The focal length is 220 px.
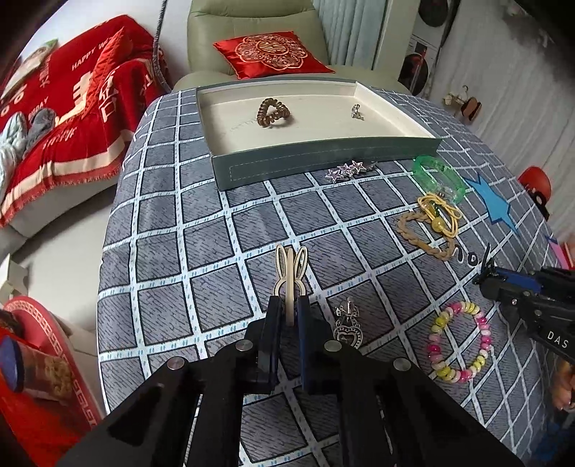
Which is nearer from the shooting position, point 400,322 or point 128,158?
point 400,322

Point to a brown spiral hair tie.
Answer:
(271,112)

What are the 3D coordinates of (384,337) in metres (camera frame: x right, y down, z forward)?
(0.058, 0.056, 0.120)

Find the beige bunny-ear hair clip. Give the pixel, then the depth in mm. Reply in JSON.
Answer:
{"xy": [289, 273], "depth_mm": 137}

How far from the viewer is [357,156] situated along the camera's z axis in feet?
0.653

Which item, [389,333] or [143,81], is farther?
[143,81]

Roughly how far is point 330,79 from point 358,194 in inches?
10.76

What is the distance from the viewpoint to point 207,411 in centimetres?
4.6

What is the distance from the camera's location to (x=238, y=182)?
0.565 ft

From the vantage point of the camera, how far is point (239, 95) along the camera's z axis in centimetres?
27.6

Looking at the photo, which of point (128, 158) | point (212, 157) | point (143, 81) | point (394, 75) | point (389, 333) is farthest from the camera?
point (394, 75)

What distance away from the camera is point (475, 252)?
16.5cm

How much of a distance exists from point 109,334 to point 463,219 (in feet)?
1.078

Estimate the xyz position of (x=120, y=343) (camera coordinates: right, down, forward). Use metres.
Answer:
(-0.105, 0.061, 0.098)

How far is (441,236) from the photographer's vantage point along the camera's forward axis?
0.560 ft

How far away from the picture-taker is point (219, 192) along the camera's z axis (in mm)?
173

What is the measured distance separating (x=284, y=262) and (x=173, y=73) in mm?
1601

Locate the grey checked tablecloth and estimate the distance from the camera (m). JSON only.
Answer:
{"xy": [173, 230], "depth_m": 0.151}

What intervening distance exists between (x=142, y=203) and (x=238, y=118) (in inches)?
6.44

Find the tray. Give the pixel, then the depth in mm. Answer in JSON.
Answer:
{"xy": [323, 165], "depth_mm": 194}

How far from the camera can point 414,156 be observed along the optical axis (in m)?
0.234
